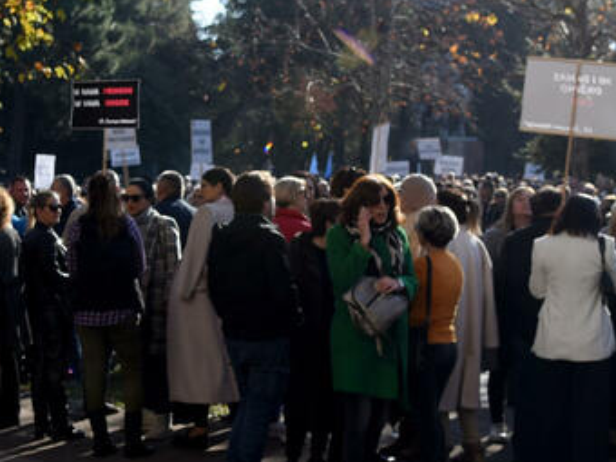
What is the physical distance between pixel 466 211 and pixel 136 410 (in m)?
2.72

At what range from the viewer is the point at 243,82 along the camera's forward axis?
50.3m

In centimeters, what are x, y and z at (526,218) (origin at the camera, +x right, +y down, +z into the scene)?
(168, -9, 1068)

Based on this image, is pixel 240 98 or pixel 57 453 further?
pixel 240 98

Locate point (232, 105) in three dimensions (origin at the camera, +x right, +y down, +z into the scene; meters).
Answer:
(-2.94, -4.79, 51.41)

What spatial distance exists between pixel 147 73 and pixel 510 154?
15.9 meters

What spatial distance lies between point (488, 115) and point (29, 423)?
48059 millimetres

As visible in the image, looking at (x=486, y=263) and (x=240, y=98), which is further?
(x=240, y=98)

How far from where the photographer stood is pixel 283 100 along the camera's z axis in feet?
139

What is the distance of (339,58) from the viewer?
32.7 meters

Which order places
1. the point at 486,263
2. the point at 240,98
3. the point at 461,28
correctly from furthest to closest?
the point at 240,98 > the point at 461,28 > the point at 486,263

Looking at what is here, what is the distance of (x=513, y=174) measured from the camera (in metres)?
56.4

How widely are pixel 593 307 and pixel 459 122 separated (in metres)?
49.2

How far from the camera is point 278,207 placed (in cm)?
940

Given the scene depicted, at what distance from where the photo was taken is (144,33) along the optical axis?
5170cm

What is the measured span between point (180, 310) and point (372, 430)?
1680mm

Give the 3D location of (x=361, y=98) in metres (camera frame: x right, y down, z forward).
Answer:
(1.26, -3.25, 33.59)

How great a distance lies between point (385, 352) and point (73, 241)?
2901 mm

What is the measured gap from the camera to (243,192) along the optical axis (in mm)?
7920

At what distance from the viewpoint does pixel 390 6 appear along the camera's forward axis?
2693 centimetres

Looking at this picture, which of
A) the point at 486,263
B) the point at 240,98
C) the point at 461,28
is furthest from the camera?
the point at 240,98

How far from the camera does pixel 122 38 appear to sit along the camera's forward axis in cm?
4890
